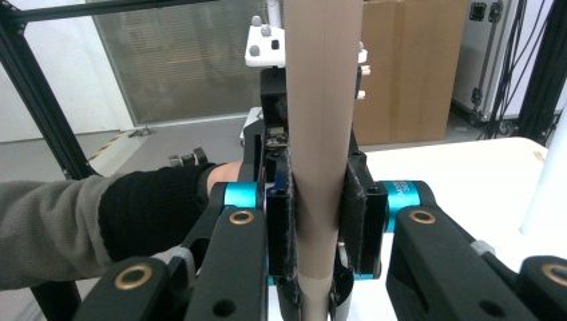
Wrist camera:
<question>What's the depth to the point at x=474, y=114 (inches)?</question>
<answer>79.1 in or so.</answer>
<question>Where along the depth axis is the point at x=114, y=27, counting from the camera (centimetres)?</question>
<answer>It's about 248.6 cm away.</answer>
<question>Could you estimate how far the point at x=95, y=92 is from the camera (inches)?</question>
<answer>107.7 in, roughly.</answer>
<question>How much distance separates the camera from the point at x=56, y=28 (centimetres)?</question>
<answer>It's roughly 246.5 cm from the lens.</answer>
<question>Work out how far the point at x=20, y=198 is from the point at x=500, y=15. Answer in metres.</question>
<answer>Approximately 2.253 m.</answer>
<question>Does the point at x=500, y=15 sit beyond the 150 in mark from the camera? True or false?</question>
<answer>false</answer>
